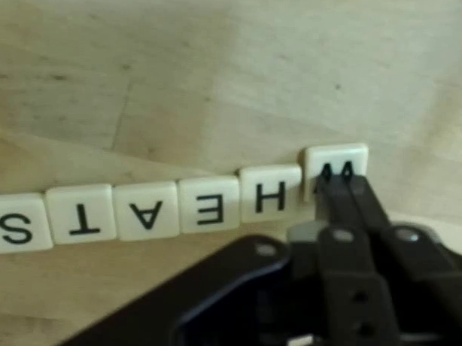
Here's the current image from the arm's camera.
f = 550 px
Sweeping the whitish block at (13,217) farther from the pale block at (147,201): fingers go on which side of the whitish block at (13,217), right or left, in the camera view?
right
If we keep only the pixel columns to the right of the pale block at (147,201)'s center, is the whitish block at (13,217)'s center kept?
no
